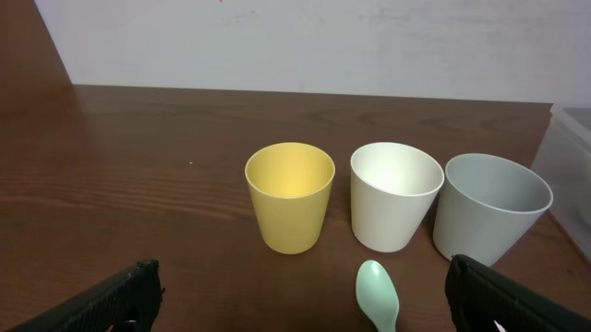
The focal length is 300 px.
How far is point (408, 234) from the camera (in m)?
0.264
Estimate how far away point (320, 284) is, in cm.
25.7
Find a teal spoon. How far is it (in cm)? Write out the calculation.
Location: (379, 302)
Endpoints: (358, 303), (396, 291)
Apparent span = √((396 − 358)² + (303 − 291)²) = 40 px
Real span ≈ 3.3 cm
Depth = focal length × real span / apparent span = 300 × 3.3 / 40 = 24.8 cm
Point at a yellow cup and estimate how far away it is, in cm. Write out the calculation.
Location: (290, 167)
Endpoints: (271, 248), (296, 143)
Apparent span = √((296 − 271)² + (248 − 143)²) = 108 px
Real span ≈ 10.1 cm
Depth = focal length × real span / apparent span = 300 × 10.1 / 108 = 28.1 cm
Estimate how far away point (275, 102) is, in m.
0.553
